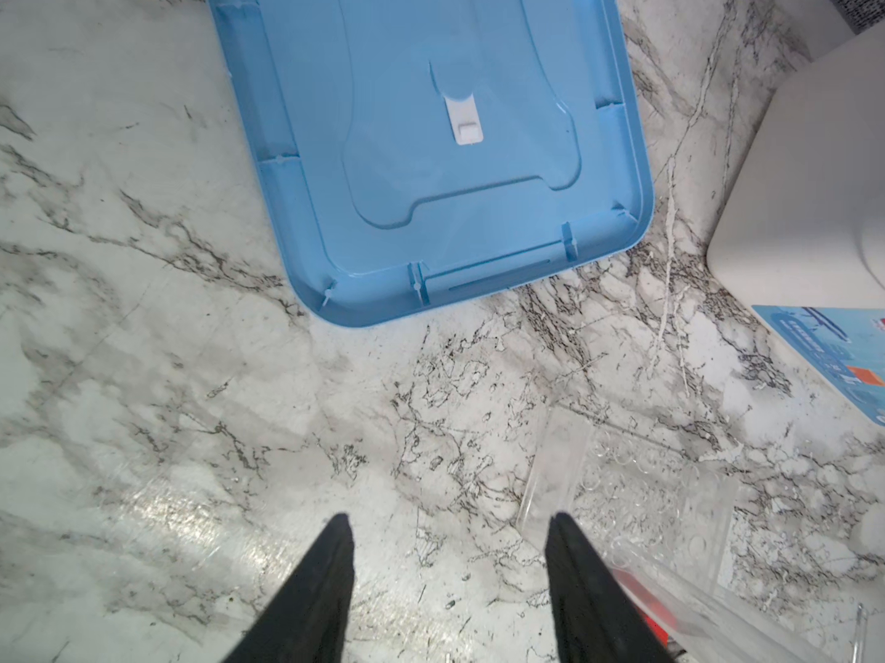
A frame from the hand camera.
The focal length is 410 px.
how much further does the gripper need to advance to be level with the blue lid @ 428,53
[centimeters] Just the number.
21.9

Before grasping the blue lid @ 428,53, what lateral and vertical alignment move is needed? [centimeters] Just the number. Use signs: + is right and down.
-0.7, -10.2

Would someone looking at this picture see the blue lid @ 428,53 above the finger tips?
yes

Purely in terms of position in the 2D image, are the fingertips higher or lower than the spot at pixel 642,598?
higher

